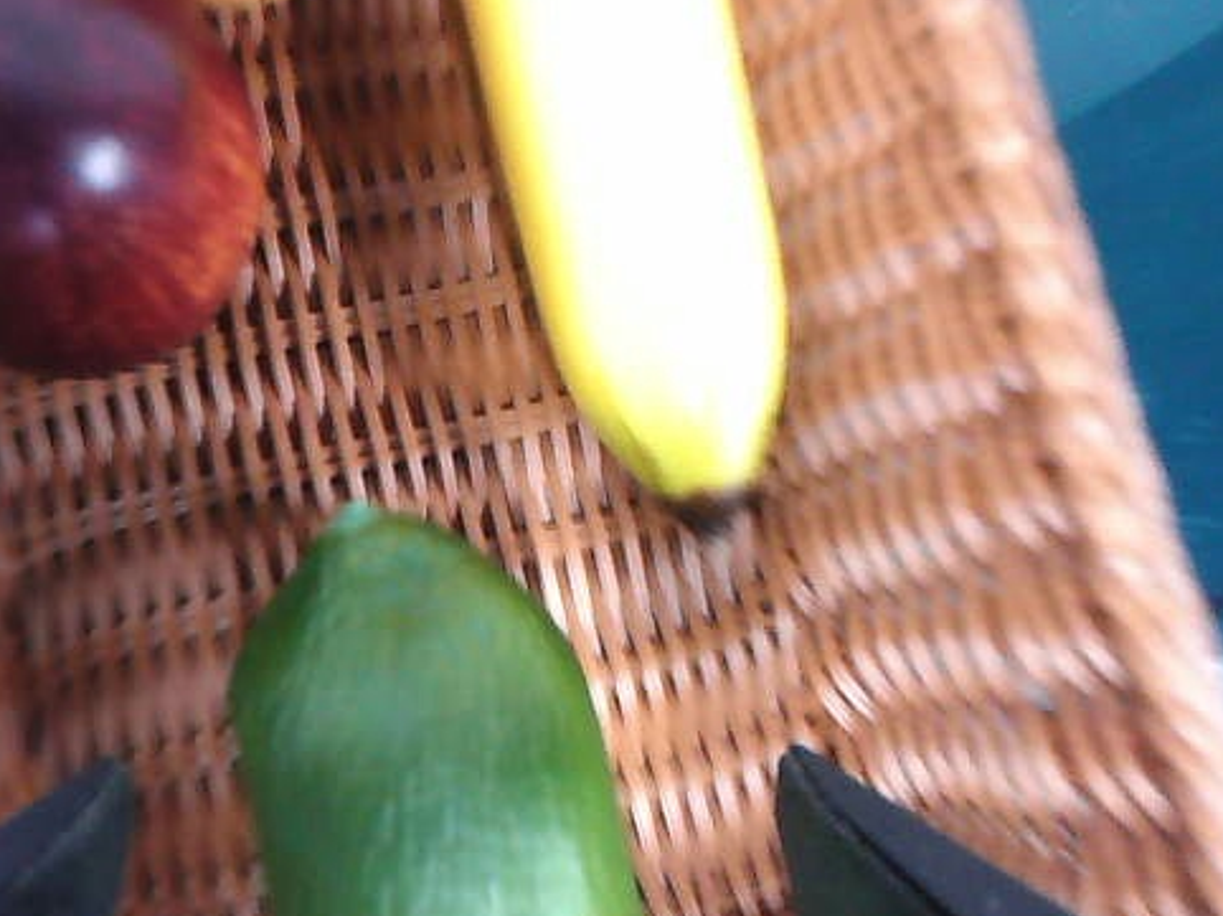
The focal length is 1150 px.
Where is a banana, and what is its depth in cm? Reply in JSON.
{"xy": [625, 181], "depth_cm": 17.8}
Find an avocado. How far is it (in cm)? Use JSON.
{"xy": [437, 823], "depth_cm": 14.3}
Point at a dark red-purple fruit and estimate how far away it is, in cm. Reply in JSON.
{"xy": [16, 140], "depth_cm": 14.7}
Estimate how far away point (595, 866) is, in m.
0.149
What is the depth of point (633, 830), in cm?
20.6
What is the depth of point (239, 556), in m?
0.202
